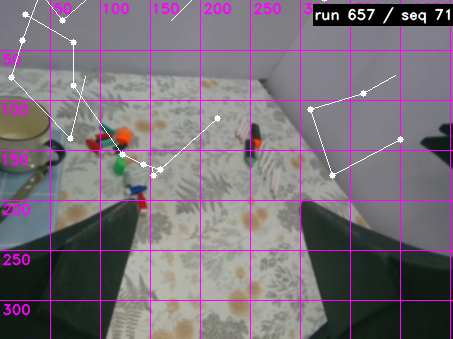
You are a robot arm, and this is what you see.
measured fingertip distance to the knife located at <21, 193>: 40.6 centimetres
